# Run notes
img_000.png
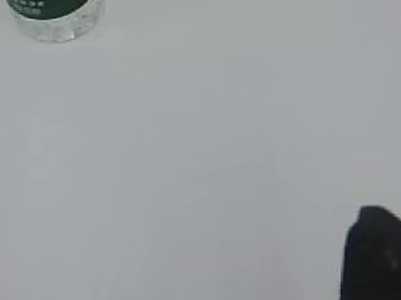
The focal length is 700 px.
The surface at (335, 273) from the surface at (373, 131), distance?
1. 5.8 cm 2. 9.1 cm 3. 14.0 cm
2

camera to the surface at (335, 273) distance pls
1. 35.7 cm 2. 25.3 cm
1

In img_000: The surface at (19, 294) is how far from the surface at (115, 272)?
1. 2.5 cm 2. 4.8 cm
2

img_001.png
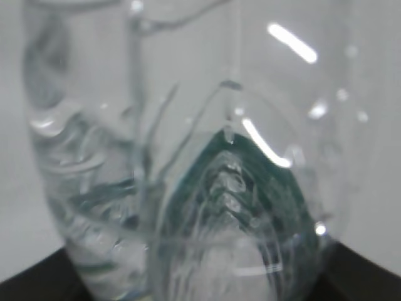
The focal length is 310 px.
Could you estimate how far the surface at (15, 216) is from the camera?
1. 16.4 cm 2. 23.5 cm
2

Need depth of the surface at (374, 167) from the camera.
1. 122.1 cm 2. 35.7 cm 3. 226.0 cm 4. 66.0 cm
2

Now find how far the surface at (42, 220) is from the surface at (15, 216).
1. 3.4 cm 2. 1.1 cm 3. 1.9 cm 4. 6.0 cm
1

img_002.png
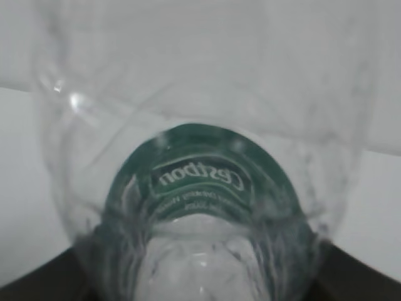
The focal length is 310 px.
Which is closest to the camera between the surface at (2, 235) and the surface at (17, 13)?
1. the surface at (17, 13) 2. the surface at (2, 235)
2

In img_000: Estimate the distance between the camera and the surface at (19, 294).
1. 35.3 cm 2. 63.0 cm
1

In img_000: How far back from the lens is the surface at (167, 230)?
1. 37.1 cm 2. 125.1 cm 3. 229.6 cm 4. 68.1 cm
1

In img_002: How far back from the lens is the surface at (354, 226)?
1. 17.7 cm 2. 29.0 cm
2

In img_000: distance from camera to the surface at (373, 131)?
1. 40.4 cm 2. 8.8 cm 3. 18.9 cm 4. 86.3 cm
1

